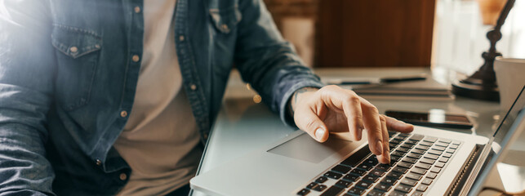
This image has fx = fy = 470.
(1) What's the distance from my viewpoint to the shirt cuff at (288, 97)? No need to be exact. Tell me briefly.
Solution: Roughly 0.78 m from the viewpoint.
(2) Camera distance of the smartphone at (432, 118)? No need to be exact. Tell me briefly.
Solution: 0.77 m, roughly.
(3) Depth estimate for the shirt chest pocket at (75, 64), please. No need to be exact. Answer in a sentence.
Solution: That's 0.76 m.
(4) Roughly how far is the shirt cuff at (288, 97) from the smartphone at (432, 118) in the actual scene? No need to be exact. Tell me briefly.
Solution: Around 0.24 m, point to point.
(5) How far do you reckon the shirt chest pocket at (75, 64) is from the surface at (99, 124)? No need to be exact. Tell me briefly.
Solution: About 0.11 m.
